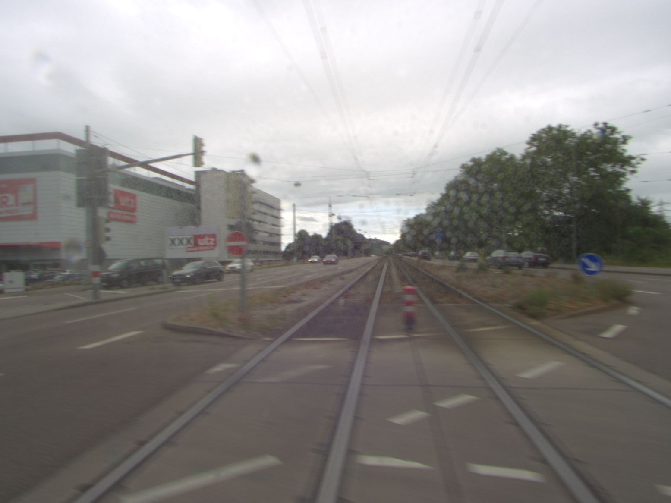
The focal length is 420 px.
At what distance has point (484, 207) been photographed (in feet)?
214

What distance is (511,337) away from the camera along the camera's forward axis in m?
7.23

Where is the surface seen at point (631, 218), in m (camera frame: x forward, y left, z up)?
(38.23, -26.27, 2.85)

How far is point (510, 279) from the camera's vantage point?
20981 mm

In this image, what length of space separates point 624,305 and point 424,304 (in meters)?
4.94

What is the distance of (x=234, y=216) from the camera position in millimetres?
10741

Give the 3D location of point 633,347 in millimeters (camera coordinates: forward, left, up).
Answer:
(6489, -4515, -1400)

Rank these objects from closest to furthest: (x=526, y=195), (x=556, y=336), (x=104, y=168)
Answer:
(x=556, y=336), (x=104, y=168), (x=526, y=195)

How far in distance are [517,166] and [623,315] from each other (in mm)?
42114

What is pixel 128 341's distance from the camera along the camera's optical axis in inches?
297

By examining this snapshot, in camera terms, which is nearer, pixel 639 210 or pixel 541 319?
pixel 541 319

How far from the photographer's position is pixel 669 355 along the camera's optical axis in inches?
233

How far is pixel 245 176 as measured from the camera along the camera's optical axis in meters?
10.7

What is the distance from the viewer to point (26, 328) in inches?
394

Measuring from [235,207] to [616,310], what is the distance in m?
9.49

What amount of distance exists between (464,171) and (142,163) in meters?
67.8

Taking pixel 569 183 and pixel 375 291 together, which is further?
pixel 569 183

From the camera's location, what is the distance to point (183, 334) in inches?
318

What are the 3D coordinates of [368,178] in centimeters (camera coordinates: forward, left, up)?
(3054, -234, 503)

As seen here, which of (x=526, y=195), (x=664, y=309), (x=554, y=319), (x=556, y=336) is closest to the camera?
(x=556, y=336)

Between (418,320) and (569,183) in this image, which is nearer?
(418,320)

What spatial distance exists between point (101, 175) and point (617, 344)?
1876 cm

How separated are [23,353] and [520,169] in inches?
1946
